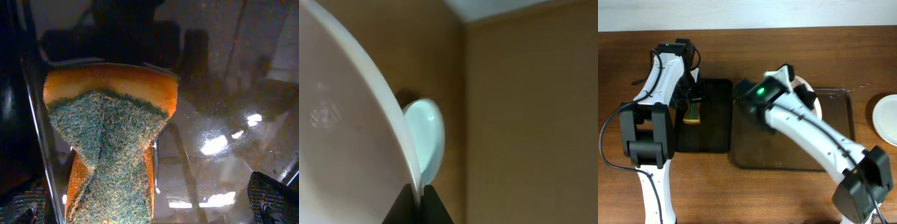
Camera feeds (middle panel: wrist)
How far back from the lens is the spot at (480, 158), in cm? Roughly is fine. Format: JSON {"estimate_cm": 70}
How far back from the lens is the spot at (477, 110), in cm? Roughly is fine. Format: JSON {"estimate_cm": 72}
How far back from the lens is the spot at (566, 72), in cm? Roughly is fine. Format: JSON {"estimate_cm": 62}
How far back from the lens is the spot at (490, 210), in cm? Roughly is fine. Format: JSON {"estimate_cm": 67}
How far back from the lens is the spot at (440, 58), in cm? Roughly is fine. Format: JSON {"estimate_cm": 66}
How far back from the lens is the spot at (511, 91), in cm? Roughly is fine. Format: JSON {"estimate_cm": 68}
